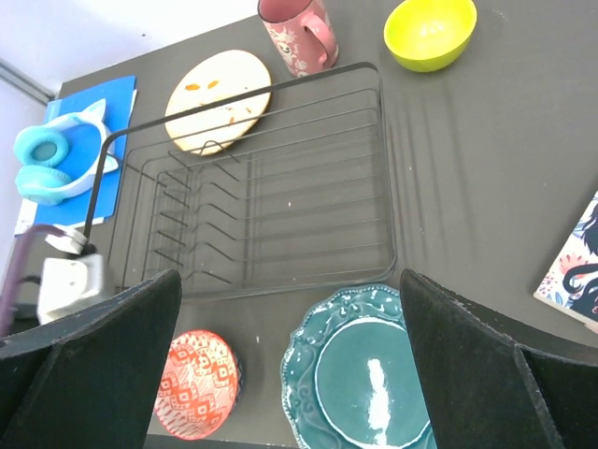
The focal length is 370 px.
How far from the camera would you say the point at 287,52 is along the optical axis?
0.530m

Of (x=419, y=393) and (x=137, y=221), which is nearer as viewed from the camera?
(x=419, y=393)

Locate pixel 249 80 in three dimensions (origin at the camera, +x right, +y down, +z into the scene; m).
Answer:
(-0.083, -0.247, 0.616)

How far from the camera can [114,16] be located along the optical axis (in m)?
0.692

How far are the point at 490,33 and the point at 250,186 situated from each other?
0.392 metres

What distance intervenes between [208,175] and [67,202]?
1.020ft

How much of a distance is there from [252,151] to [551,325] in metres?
0.442

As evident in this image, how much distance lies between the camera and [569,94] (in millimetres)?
426

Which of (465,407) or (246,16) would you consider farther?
(246,16)

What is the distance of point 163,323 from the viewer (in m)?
0.129

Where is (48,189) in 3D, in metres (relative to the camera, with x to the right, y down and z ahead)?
(-0.445, -0.068, 0.642)

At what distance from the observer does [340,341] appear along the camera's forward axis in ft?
1.376

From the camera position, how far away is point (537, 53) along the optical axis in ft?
1.499

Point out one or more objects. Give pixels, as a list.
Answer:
- black wire dish rack (280, 201)

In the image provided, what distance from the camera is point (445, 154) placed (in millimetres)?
457

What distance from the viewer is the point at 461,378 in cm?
9.5

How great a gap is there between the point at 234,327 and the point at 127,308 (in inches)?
15.76

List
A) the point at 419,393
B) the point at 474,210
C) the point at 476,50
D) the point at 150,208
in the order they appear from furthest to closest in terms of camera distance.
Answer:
the point at 150,208 → the point at 476,50 → the point at 474,210 → the point at 419,393
